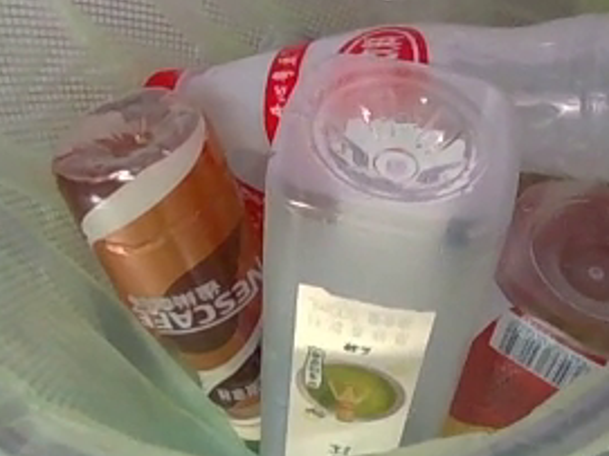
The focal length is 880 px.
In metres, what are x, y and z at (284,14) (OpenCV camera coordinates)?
(-0.008, -0.091, 0.371)

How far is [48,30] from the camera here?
31.0 cm

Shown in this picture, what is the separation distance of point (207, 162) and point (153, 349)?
79mm

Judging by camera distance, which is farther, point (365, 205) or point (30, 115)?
point (30, 115)

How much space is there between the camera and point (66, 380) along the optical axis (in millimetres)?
252

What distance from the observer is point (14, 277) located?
26.7 cm

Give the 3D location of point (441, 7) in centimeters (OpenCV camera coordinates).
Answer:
(5.7, -9.2, 35.8)

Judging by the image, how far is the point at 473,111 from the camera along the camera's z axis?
19.7 cm

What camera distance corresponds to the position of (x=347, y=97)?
21.5 centimetres

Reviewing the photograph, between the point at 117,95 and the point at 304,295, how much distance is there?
0.16 metres

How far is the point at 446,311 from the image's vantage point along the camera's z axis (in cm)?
21.2

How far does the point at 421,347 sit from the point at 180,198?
4.71 inches

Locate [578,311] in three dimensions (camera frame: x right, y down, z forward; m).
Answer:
(0.080, 0.024, 0.250)

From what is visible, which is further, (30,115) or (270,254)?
(30,115)

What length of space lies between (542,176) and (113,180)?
145mm

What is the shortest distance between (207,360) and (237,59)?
12.5 centimetres

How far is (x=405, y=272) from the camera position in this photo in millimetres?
202

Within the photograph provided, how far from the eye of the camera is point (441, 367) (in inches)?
9.05

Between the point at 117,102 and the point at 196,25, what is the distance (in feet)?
0.16

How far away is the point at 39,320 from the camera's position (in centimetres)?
26.3
